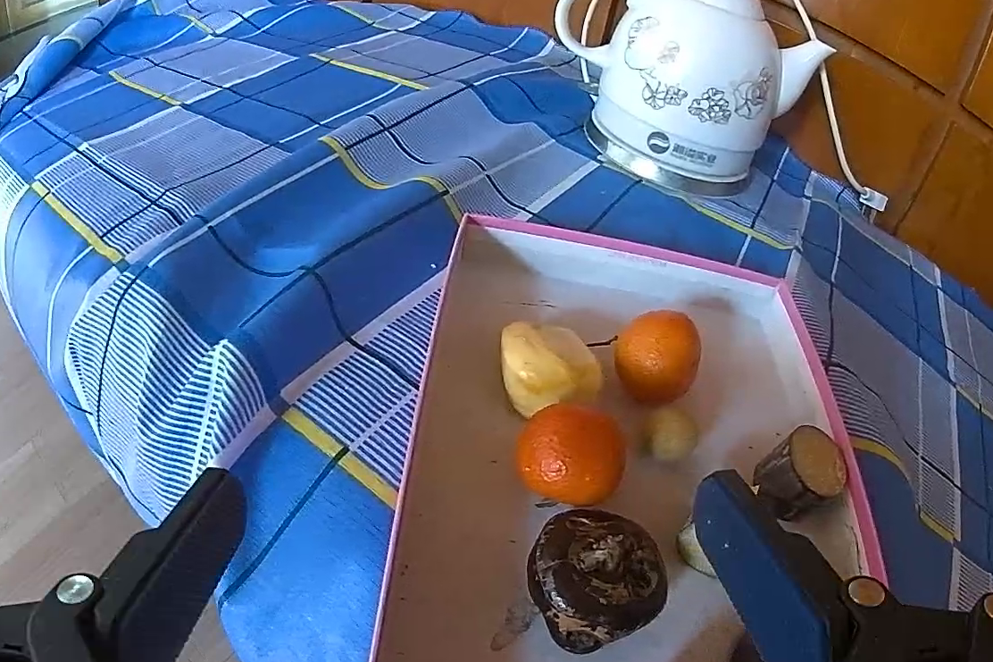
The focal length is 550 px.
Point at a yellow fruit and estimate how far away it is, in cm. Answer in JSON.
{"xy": [550, 364], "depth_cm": 20.9}
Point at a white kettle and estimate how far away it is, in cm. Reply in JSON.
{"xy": [694, 86], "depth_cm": 35.2}
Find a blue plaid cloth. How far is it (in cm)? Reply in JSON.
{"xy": [212, 199], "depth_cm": 30.6}
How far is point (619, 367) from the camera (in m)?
0.228
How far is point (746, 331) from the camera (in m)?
0.285
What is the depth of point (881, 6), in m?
0.363
